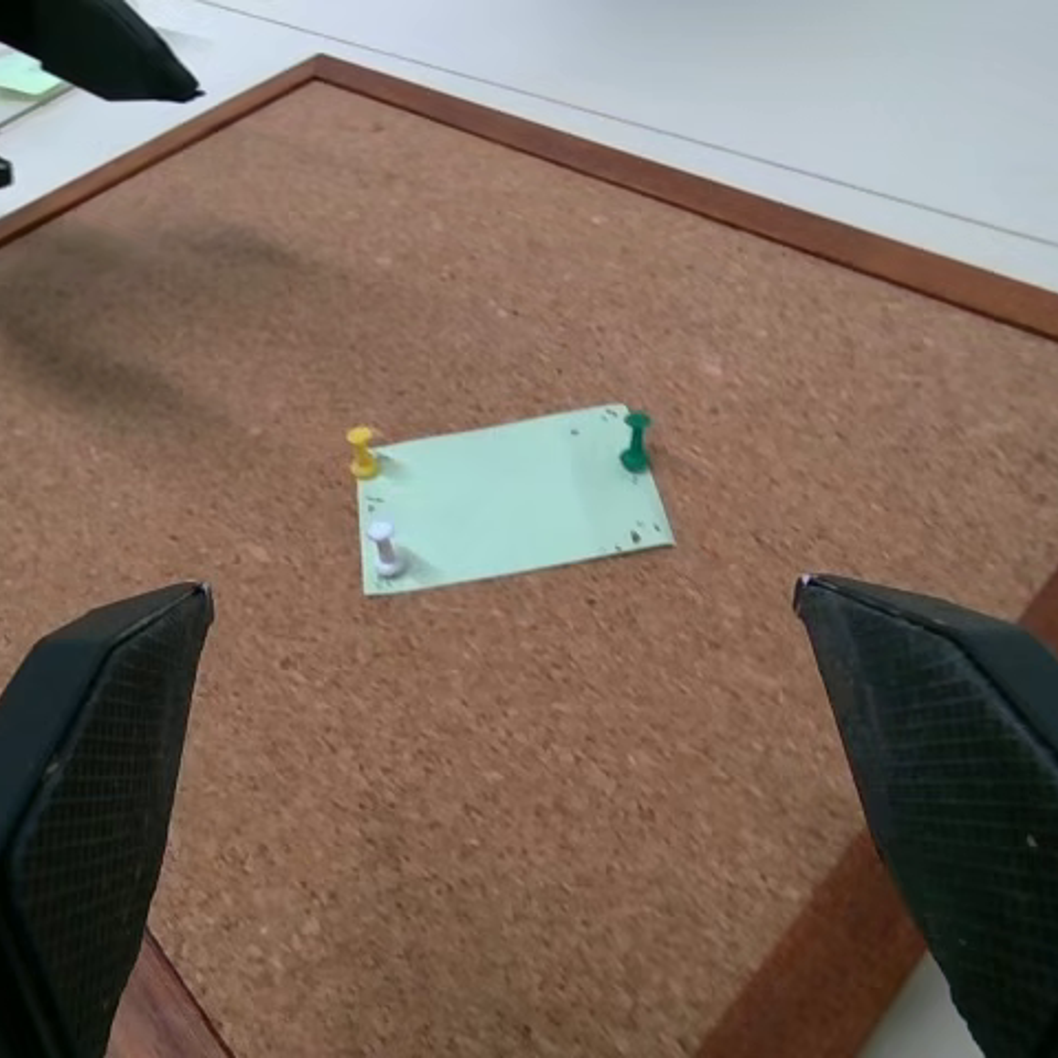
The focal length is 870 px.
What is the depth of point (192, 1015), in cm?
15.4
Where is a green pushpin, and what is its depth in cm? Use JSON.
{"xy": [638, 419], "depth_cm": 21.7}
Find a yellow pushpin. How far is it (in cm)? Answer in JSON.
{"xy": [364, 461], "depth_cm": 23.1}
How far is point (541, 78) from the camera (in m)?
0.398
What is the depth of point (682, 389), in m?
0.239
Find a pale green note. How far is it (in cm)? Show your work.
Location: (534, 494)
Edge pixels: (359, 526), (646, 474)
Span in pixels = √((646 − 359)² + (526 − 474)²) = 292 px
Real span ≈ 7.4 cm
Depth = focal length × real span ÷ span in pixels = 870 × 7.4 ÷ 292 = 22.0 cm
